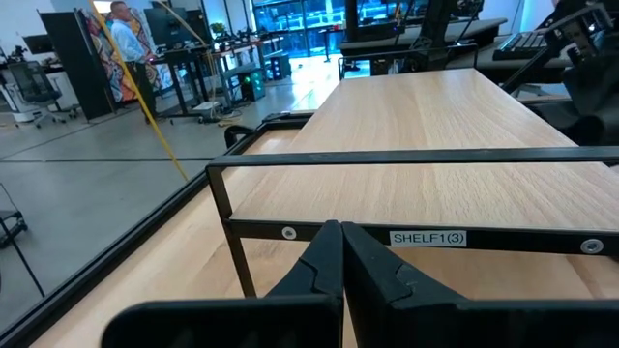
What depth would a depth sensor at the camera report for pixel (224, 36)?
A) 3.1 ft
B) 6.7 ft
C) 31.3 ft
D) 14.4 ft
D)
Tell me how far into the scene pixel (128, 50) sits, measured from the camera.
A) 9.0 ft
B) 6.3 ft
C) 12.9 ft
C)
Estimate the distance between the camera and pixel (334, 139).
A) 0.4 ft
B) 0.9 ft
B)
